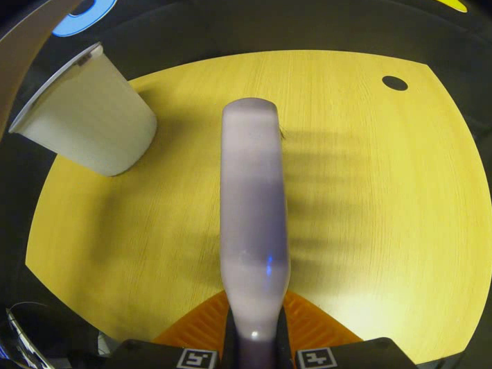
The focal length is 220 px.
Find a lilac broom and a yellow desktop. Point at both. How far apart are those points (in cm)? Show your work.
Lilac broom: at (253, 206), depth ≈ 10.3 cm
Yellow desktop: at (382, 227), depth ≈ 18.9 cm
Offset in the image plane ≈ 12.9 cm
Depth offset = 18.9 − 10.3 = 8.6 cm
Total distance = √(offset in the image plane² + depth offset²) = √(12.9² + 8.6²) = 15.5 cm
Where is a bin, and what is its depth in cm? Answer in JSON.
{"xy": [91, 119], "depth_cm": 18.3}
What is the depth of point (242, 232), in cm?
10.1
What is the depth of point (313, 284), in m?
0.193
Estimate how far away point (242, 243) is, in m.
0.100
